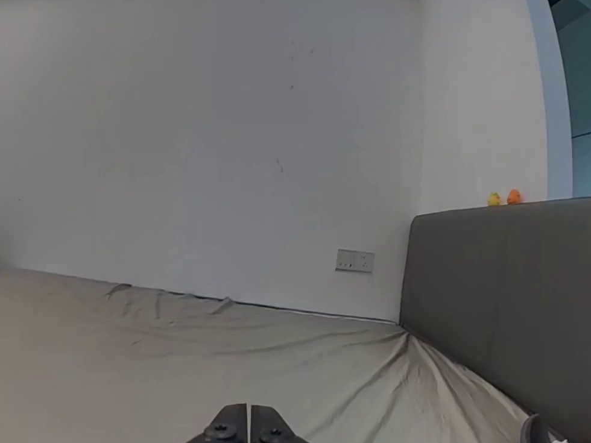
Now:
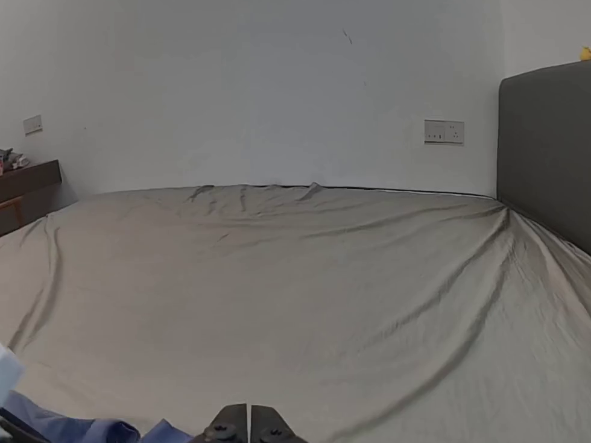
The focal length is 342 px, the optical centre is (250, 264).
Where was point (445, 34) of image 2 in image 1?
[369, 172]
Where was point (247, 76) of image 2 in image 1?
[181, 187]
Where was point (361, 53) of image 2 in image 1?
[289, 182]
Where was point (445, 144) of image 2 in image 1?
[355, 272]
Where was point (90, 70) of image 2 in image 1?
[38, 143]
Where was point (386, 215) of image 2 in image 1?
[291, 337]
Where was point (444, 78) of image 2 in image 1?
[361, 212]
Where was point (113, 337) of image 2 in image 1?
[28, 428]
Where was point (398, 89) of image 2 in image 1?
[317, 219]
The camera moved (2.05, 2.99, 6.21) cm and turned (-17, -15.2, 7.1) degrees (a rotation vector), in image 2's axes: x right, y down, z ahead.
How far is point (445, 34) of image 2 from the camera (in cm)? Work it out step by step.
Same point in image 1: (369, 172)
Lens distortion: too large to triangulate
Depth by eye ≈ 102.1 cm
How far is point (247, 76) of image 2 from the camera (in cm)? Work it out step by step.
Same point in image 1: (181, 187)
Lens distortion: too large to triangulate
Depth by eye ≈ 132.3 cm
